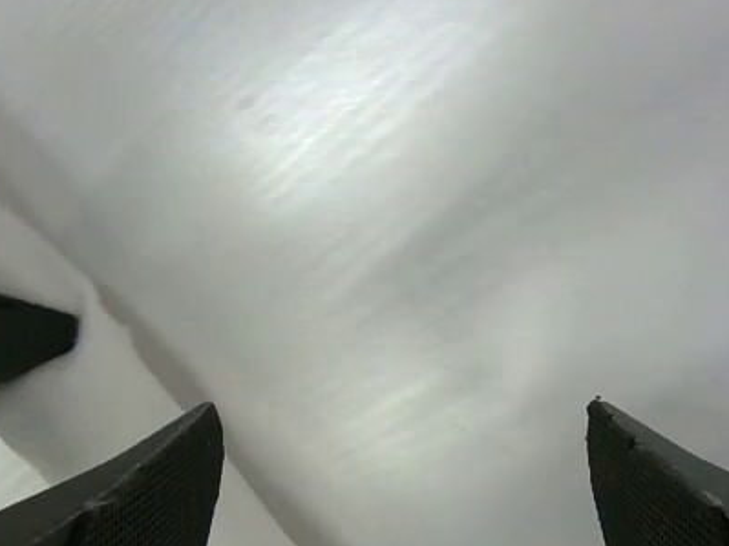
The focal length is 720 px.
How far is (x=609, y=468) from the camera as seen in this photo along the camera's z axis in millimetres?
127

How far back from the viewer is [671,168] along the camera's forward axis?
0.17m

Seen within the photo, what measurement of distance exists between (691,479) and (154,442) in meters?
0.08

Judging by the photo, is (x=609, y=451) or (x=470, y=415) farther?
(x=470, y=415)

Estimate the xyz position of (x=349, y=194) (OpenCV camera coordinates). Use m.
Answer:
(-0.004, -0.022, 0.201)

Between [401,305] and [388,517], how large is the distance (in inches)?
2.60

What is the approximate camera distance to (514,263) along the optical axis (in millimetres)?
186

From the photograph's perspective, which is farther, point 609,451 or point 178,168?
point 178,168

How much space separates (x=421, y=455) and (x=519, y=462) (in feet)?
0.10

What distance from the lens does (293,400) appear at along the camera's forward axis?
219mm

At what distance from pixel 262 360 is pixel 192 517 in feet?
0.32

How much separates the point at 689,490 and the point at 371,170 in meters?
0.13

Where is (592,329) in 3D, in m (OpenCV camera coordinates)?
(0.059, 0.015, 0.180)

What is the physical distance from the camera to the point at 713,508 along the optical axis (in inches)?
3.32

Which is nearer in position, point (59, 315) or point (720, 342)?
point (720, 342)

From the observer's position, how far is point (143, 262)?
23.2cm

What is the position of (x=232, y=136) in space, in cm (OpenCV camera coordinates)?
(-3.8, -3.9, 21.2)

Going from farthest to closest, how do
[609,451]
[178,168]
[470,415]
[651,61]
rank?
[178,168] → [470,415] → [651,61] → [609,451]

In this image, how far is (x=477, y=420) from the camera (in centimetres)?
19.6

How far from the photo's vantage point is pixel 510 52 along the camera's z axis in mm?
178

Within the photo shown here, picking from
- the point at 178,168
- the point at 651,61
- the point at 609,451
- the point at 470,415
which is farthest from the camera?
the point at 178,168

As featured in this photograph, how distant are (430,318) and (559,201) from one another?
47mm

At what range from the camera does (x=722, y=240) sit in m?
0.17
